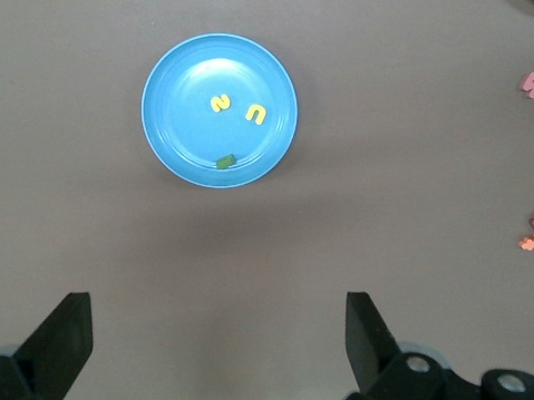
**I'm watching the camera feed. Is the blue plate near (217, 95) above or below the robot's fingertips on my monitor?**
above

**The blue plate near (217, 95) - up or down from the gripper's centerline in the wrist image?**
up

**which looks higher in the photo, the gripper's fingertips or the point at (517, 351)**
the gripper's fingertips

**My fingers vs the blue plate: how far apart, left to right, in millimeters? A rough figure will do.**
left by 29

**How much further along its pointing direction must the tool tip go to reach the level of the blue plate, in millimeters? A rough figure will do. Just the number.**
407

